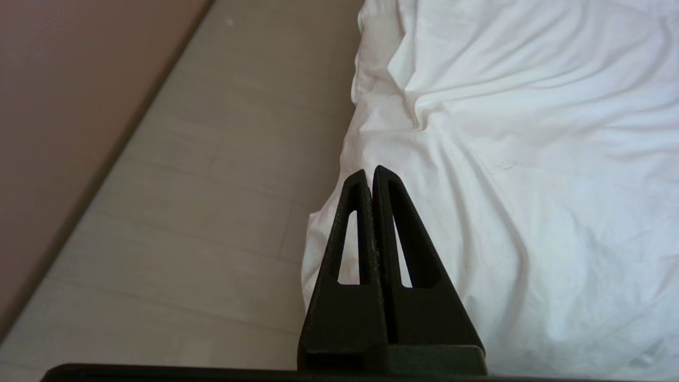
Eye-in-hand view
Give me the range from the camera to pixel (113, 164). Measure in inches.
41 inches.
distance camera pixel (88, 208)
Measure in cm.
97 centimetres.
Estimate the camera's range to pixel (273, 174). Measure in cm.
116 centimetres.
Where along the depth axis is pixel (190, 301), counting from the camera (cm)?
95 centimetres.
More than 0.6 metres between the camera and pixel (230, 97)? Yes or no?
Yes.
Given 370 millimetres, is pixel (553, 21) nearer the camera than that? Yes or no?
No.
